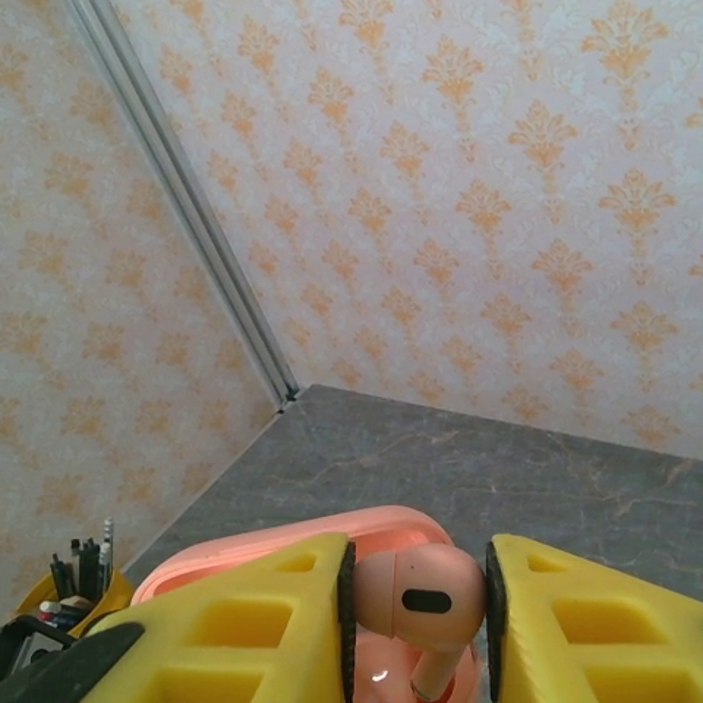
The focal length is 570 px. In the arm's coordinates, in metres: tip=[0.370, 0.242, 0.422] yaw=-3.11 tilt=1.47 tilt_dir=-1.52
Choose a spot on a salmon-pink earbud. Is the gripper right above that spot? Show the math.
Salmon-pink earbud: at (415, 593)
Spot straight below the gripper: (425, 562)
Gap right in the picture ≈ -0.002 m
Gap up in the picture ≈ -0.007 m
Picture right, in the arm's axes = (cos(yaw), sin(yaw)) = (cos(-3.11), sin(-3.11)) = (-1.000, -0.032)
Picture up, in the arm's axes = (-sin(yaw), cos(yaw)) = (0.032, -1.000)
Move = gap right × picture right + gap up × picture up = -0.002 × (-1.000, -0.032) + (-0.007) × (0.032, -1.000) = (0.002, 0.007) m
New position = tip + move = (0.370, 0.242) + (0.002, 0.007) = (0.372, 0.249) m
Distance to move = √(0.002² + 0.007²) = 0.007 m
Lined up (within 0.02 m)? 0.007 < 0.02, so yes
